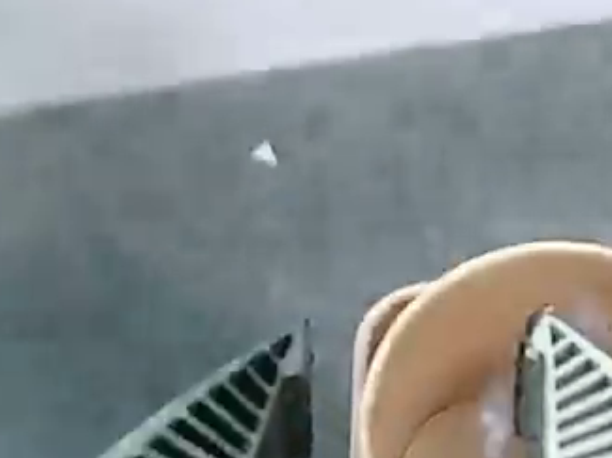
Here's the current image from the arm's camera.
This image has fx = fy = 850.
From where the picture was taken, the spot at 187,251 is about 0.373 m away.
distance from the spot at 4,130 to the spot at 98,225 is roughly 0.072 m
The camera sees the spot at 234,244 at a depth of 0.374 m.
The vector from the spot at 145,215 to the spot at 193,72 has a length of 0.078 m.
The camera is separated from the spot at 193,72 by 0.413 m.
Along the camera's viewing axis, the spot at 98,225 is 0.380 m out.
